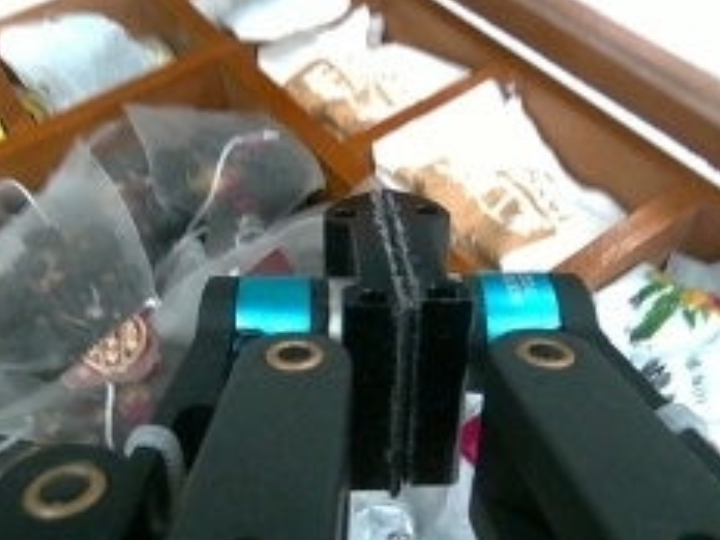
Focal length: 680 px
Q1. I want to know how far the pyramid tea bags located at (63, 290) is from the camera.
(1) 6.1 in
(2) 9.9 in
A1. 1

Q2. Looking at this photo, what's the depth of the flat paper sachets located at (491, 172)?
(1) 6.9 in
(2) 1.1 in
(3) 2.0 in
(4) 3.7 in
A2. 1

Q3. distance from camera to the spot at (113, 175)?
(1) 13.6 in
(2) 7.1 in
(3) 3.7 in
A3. 2

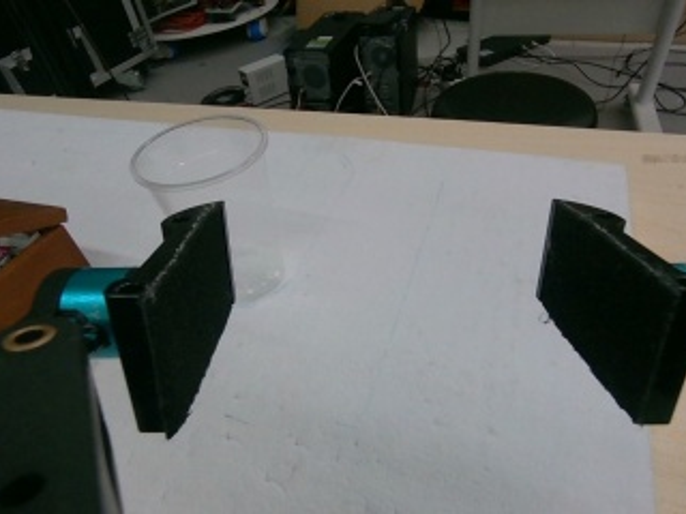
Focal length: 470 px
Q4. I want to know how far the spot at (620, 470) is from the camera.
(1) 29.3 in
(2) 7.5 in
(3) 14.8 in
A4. 2

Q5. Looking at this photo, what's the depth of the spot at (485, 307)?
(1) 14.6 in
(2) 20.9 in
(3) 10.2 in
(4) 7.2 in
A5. 3

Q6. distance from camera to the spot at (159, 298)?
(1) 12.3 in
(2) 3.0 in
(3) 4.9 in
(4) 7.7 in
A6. 2

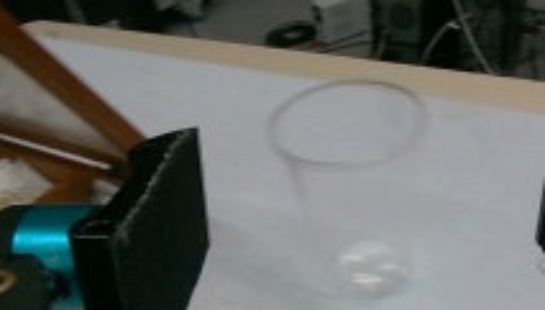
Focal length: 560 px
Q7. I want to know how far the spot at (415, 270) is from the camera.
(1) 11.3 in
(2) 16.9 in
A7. 1

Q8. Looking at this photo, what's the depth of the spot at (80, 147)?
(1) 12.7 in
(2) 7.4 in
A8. 1

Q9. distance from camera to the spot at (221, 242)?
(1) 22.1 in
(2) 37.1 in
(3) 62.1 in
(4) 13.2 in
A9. 4

